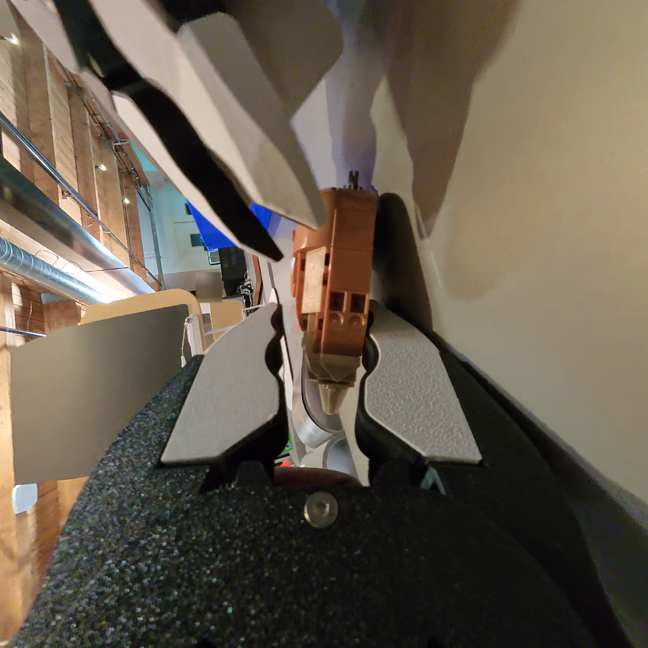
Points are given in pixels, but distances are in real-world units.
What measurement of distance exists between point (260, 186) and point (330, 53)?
5.0cm

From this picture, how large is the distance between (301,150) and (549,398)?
0.10m

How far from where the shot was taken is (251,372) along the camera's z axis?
0.09 meters

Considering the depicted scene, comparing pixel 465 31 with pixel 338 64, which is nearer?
pixel 465 31

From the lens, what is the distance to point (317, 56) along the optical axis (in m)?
0.09

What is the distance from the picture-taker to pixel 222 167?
0.406ft

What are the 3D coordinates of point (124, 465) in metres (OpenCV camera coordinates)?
(-0.044, 0.032, 0.060)

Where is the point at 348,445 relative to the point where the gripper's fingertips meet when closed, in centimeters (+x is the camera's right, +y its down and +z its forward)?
(2.2, 11.5, 9.2)

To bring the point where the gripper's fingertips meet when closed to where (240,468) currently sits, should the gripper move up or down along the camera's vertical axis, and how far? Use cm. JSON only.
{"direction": "down", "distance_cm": 4.1}

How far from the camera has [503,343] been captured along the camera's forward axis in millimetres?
78

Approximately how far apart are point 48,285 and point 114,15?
4.00 metres

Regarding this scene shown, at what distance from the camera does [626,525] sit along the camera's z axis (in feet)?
0.19

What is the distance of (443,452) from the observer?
63 millimetres

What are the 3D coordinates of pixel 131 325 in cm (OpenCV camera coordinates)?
(-38.0, 0.2, 53.8)

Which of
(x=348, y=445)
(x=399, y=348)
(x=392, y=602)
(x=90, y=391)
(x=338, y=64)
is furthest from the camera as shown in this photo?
(x=90, y=391)

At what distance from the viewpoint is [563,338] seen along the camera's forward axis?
6.4 cm

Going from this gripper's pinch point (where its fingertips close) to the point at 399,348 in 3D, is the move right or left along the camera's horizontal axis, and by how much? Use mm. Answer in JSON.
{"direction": "right", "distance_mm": 27}

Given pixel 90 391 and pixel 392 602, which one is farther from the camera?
pixel 90 391

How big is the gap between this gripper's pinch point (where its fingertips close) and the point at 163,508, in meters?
0.11

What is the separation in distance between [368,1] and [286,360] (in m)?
0.43

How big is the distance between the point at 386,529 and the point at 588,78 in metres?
0.09

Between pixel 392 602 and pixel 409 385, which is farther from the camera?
pixel 409 385

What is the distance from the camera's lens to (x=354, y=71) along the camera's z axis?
12.9cm

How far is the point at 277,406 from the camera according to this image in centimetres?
7.4

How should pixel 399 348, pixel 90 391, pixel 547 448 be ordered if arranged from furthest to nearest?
pixel 90 391 → pixel 399 348 → pixel 547 448

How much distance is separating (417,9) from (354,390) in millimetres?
186

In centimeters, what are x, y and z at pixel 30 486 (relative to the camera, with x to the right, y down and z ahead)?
(-279.7, 155.1, 258.9)
